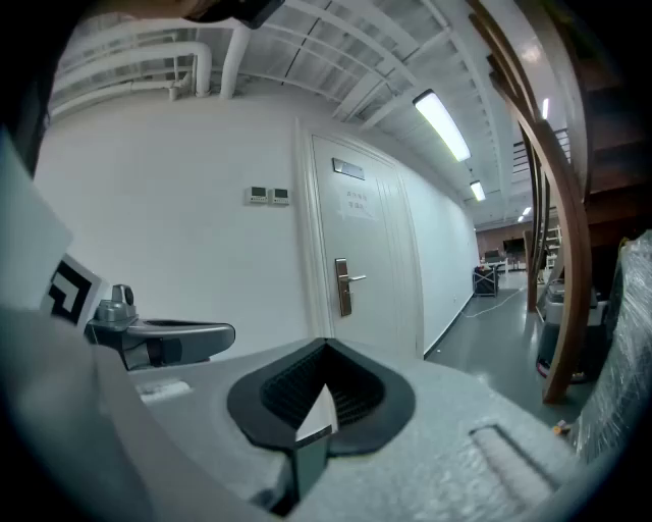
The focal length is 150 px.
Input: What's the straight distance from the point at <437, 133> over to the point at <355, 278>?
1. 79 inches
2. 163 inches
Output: 1.
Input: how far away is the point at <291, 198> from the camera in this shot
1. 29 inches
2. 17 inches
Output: 1.
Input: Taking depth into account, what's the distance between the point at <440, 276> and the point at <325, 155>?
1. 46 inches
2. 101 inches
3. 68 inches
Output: 3.
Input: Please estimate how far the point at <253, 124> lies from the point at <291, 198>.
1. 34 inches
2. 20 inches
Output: 2.
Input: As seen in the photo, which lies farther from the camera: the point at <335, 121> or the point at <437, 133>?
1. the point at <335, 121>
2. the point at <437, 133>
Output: 2.
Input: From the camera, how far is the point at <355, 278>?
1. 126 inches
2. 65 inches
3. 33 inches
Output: 3.
